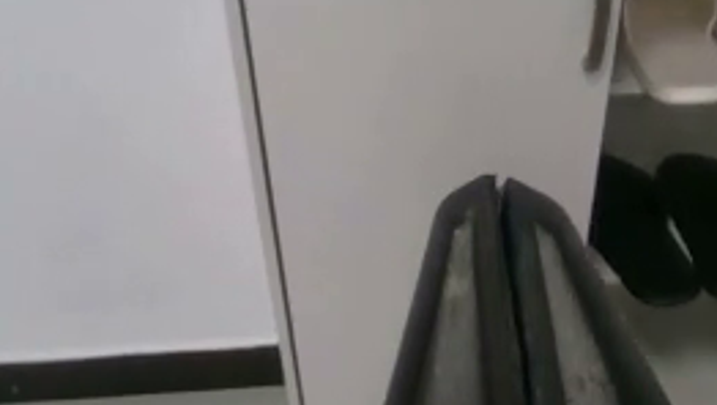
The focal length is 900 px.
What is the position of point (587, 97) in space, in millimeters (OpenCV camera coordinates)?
(142, -66, 557)

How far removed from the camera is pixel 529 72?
0.545m

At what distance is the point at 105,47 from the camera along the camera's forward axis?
0.791 m

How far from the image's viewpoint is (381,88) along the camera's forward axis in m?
0.544

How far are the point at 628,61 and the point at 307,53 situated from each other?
256 mm

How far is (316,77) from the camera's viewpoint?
53.5cm

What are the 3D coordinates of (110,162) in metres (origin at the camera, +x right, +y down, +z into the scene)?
(-0.228, -0.036, 0.863)

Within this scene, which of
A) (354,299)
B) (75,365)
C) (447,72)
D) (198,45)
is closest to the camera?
(447,72)

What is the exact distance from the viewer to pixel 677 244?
0.754m

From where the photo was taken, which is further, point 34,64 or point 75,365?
point 75,365

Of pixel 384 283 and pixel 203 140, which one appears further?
pixel 203 140

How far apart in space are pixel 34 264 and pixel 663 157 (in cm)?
63.3

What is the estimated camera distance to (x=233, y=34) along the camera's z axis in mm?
511

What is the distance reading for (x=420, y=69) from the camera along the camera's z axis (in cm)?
53.8

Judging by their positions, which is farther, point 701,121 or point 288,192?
point 701,121

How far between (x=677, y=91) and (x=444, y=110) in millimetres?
167

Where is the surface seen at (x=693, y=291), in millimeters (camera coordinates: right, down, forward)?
(269, 71, 706)

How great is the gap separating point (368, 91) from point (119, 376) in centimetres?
61.7

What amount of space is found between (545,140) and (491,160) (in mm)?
37

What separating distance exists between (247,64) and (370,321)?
0.232 meters

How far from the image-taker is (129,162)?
0.864 meters

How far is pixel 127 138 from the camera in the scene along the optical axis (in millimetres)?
847

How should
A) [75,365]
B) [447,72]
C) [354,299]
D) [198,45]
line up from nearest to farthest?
[447,72], [354,299], [198,45], [75,365]
